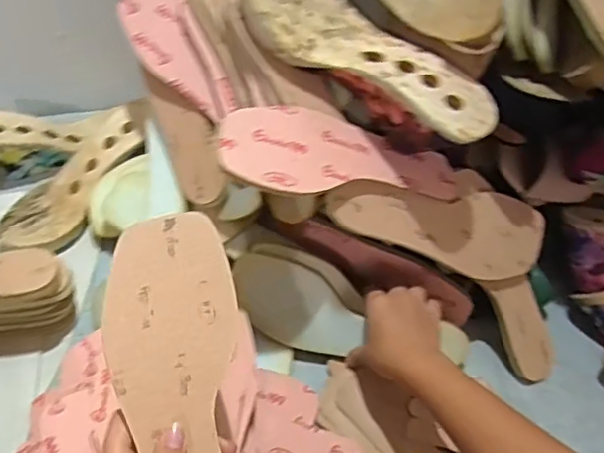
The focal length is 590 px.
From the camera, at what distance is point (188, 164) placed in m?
0.603

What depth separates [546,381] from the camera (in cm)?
64.7

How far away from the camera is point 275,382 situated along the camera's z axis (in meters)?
0.585

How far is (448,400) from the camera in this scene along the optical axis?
18.03 inches

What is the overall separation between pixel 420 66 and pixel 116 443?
378 millimetres

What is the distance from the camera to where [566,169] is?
611 millimetres

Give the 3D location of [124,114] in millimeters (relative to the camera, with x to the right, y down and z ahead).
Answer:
(-217, -136, 718)

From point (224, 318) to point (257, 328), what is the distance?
0.256m

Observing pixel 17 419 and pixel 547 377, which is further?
pixel 547 377

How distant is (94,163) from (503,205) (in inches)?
18.26

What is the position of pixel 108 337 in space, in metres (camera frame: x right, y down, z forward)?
(-0.118, 0.068, 0.353)

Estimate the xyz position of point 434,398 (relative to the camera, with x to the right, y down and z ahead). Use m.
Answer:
(0.105, 0.137, 0.469)

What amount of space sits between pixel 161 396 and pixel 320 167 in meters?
0.236

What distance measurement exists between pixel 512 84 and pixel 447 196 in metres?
0.130

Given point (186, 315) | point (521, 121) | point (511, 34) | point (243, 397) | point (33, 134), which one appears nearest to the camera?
point (186, 315)

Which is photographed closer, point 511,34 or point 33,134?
point 511,34

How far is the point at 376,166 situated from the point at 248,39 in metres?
0.160

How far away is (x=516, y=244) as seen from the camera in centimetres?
60.6

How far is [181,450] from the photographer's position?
1.116 feet

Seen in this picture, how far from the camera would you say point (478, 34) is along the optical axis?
0.496 m

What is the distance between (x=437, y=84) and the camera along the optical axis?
50.0 cm

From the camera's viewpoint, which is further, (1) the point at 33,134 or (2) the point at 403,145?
(1) the point at 33,134

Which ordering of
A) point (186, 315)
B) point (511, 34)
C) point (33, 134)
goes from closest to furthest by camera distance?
point (186, 315)
point (511, 34)
point (33, 134)
